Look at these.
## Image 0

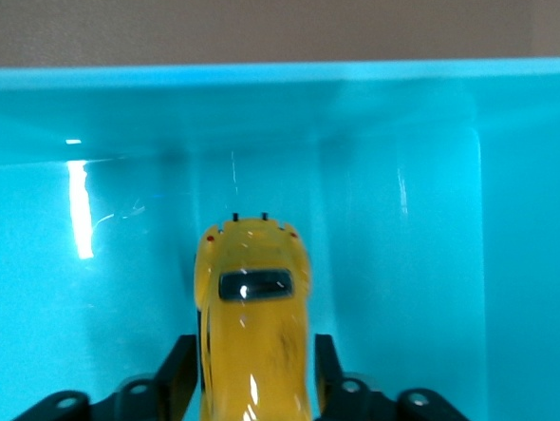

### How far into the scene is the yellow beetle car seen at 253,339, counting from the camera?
About 12.9 cm.

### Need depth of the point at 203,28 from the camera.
About 17.3 cm.

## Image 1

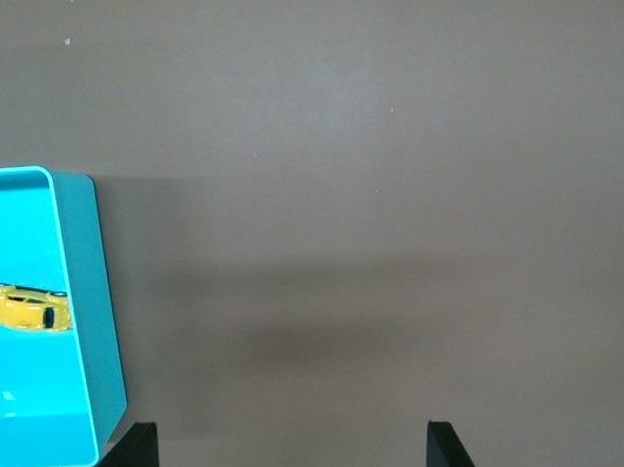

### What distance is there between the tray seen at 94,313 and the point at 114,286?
About 5.7 cm.

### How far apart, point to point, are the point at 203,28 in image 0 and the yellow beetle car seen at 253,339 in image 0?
About 14.1 cm.

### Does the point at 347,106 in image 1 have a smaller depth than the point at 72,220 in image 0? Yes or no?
No.

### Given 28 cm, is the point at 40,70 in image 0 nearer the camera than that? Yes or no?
Yes.

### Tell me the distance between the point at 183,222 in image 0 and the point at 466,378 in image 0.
About 20.5 cm.

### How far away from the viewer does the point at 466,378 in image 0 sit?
About 23.5 cm.

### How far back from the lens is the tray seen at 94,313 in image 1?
About 50.8 cm.

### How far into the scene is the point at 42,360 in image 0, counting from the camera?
About 16.3 cm.

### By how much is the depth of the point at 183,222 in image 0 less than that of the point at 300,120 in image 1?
35.5 cm.

